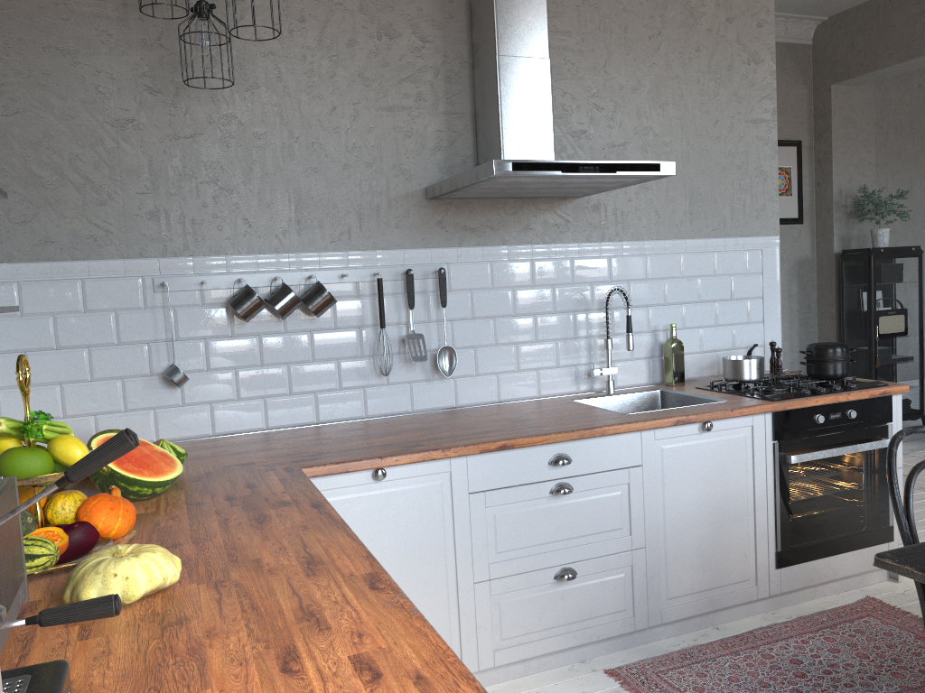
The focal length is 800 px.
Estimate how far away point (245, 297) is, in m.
2.862
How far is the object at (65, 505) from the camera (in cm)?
170.0
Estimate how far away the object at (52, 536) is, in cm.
157.7
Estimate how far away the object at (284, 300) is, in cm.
296.6
